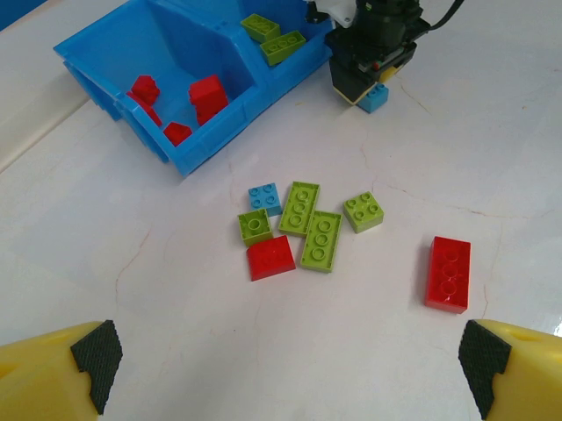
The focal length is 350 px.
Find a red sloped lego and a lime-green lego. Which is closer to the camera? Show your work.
Red sloped lego: at (450, 259), depth ≈ 31.5 cm
Lime-green lego: at (299, 206), depth ≈ 38.3 cm
Comparison: 31.5 < 38.3
Closer: red sloped lego
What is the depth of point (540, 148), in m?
0.38
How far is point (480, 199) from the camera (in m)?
0.36
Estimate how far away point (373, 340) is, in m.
0.31
